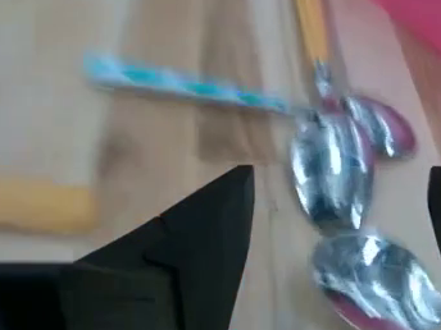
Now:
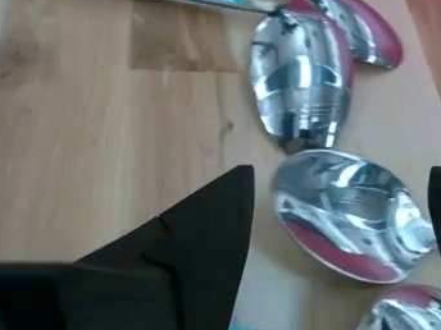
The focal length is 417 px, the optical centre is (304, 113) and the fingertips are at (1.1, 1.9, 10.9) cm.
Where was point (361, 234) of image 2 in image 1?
[383, 303]
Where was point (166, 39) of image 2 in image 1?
[224, 137]
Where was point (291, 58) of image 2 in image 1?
[323, 148]
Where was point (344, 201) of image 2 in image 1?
[371, 276]
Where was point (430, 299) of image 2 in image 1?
out of view
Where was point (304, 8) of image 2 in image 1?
[334, 110]
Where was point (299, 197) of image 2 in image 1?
[335, 273]
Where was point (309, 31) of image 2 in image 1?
[338, 129]
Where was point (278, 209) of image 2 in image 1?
[318, 282]
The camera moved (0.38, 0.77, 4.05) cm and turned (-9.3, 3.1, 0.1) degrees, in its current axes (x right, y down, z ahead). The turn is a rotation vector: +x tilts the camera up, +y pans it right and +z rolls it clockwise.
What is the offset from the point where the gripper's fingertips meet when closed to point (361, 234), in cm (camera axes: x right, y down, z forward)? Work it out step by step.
Same point in image 1: (383, 303)
Lens distortion: small, but the shift is too small to rely on once the turn is undone
Depth by eye ≈ 12.7 cm
Right of the camera = (x - centre x) · depth / focal length = (361 - 304) · 12.7 / 417 = 1.7 cm
Down from the camera = (y - centre y) · depth / focal length = (234 - 113) · 12.7 / 417 = 3.7 cm
Offset = (right, down, depth) - fingertips = (1.7, 3.7, 12.7) - (1.1, 1.9, 10.9) = (0.6, 1.8, 1.8) cm
Would closing now pinch that exact spot? no
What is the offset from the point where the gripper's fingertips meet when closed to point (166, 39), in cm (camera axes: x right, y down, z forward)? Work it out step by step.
Same point in image 1: (224, 137)
Lens distortion: small
Without the rotation = (224, 137) rotated by (9.3, -3.1, -0.1) degrees = (200, 69)
Shift in x = 200 - 166 = 34 px
Pixels from centre = 200 - 304 = -104 px
Depth = (focal length · move right - pixels from centre · move ahead) / shift = (417 · 0.38 - (-104) · 4.05) / 34 = (158.46 - (-421.2)) / 34 = 579.66 / 34 = 17.0 cm
Right of the camera = (x - centre x) · depth / focal length = (166 - 304) · 17.0 / 417 = -5.6 cm
Down from the camera = (y - centre y) · depth / focal length = (39 - 113) · 17.0 / 417 = -3.0 cm
Offset = (right, down, depth) - fingertips = (-5.6, -3.0, 17.0) - (1.1, 1.9, 10.9) = (-6.7, -4.9, 6.1) cm
Would closing now pinch that exact spot? no
